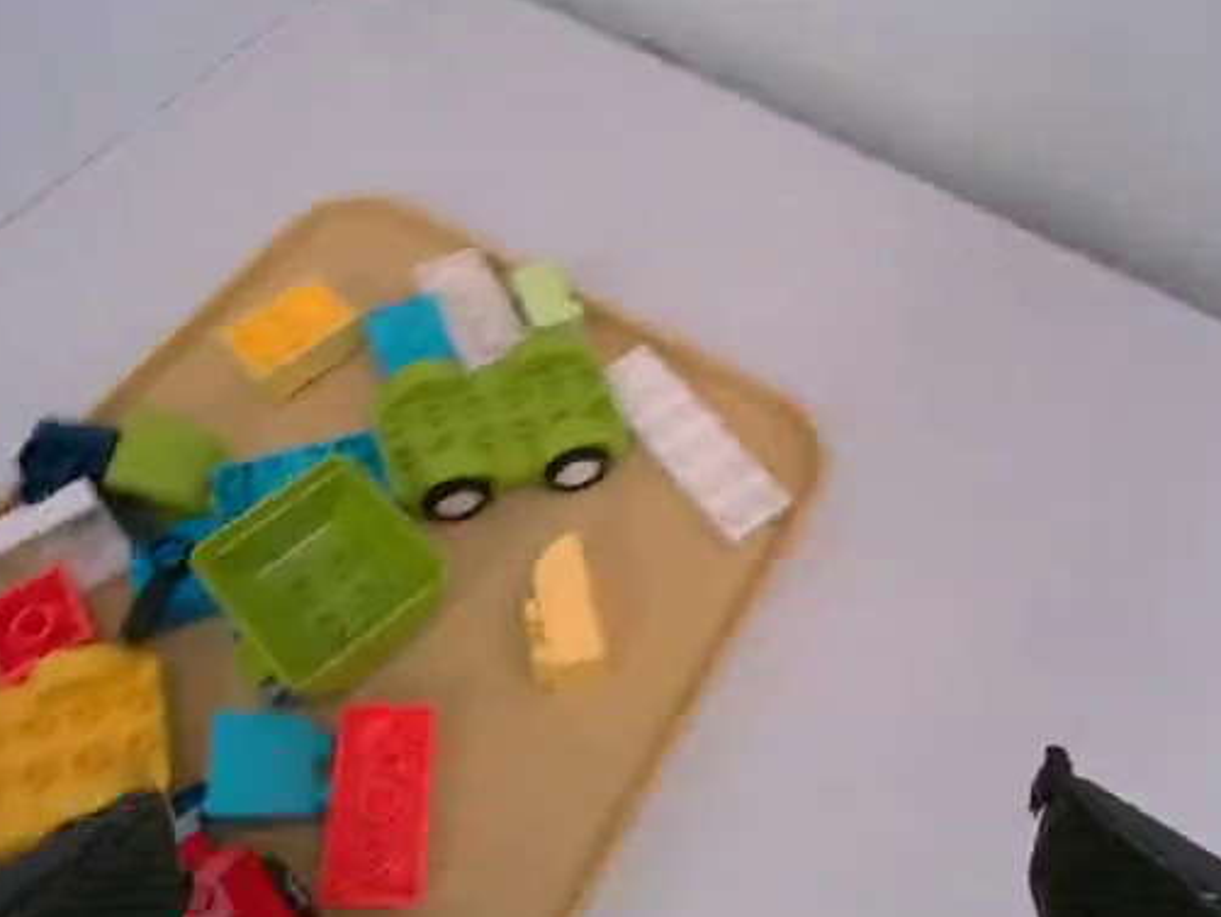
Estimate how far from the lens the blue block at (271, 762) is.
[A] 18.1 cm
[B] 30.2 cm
[B] 30.2 cm

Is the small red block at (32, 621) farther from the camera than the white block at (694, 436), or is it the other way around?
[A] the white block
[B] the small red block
[A] the white block

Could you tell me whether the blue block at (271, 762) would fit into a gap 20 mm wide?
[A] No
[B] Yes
[A] No

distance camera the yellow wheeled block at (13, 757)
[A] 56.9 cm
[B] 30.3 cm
[B] 30.3 cm

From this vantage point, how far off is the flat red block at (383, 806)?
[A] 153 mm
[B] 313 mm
[B] 313 mm

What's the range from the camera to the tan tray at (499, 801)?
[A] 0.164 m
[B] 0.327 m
[B] 0.327 m

